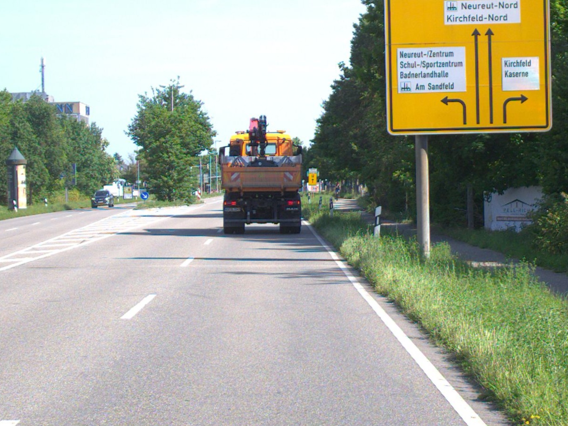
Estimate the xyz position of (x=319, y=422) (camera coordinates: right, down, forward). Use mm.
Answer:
(227, 1327, 10305)

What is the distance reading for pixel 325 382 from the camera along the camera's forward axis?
40.6 ft

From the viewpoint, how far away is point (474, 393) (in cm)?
1174

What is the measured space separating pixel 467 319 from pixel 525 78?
55.5 ft

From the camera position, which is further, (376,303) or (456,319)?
(376,303)

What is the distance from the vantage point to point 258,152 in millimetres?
53846

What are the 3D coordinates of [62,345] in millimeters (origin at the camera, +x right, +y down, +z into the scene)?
(-2072, 1223, 15121)

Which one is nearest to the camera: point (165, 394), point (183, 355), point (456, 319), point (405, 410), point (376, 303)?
point (405, 410)

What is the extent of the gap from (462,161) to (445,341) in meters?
35.4

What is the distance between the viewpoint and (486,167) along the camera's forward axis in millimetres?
50591

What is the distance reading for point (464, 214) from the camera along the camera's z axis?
51167 mm

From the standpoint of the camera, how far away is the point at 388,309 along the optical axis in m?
19.4

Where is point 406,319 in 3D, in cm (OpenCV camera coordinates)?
(137, 119, 1812)

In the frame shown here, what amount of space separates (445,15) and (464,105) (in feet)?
5.85

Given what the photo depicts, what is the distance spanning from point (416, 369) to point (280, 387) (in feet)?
5.06

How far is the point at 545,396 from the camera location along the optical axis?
10079 millimetres

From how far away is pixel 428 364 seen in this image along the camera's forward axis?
1361cm

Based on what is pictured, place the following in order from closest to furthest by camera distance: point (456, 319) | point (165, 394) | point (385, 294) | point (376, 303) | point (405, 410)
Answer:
point (405, 410) < point (165, 394) < point (456, 319) < point (376, 303) < point (385, 294)

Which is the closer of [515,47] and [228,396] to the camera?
[228,396]

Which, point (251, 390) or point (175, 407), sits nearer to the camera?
point (175, 407)

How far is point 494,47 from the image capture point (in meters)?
31.6

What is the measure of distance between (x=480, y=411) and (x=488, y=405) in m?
0.34

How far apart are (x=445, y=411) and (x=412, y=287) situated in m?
10.0
